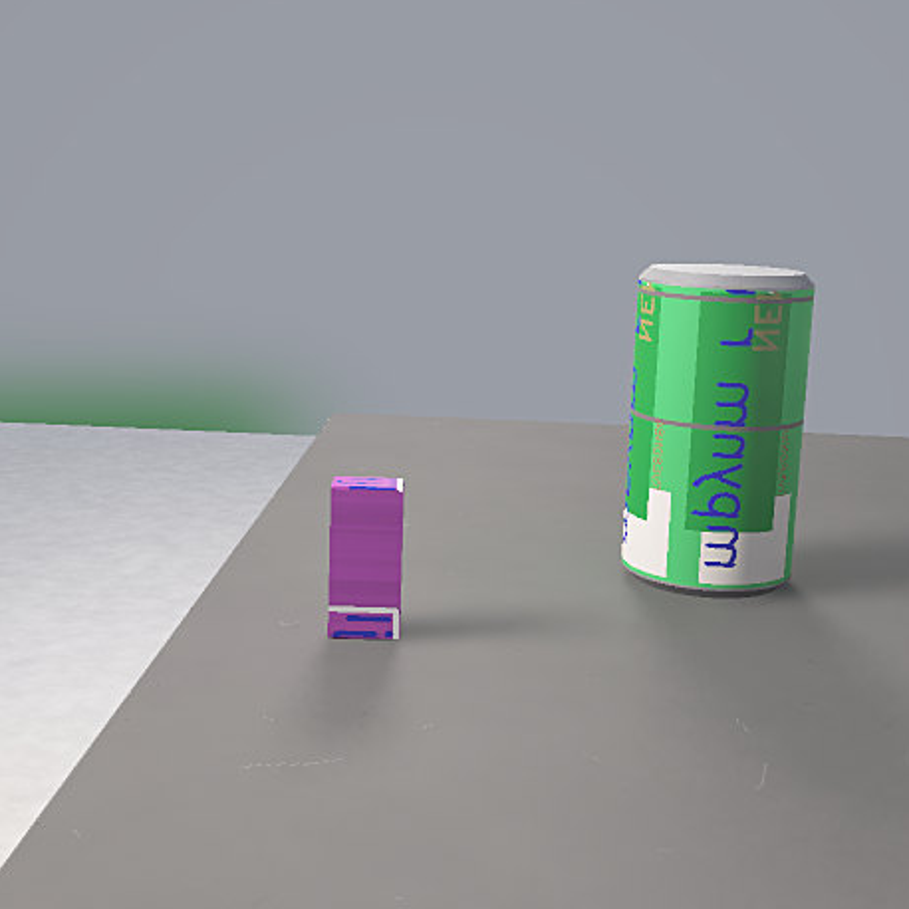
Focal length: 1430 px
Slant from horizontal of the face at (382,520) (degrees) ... 90
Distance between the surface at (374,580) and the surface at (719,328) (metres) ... 0.157
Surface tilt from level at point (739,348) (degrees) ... 90
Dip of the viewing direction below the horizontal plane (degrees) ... 12
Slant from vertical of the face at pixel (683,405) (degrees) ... 0
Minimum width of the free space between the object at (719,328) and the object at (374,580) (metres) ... 0.108
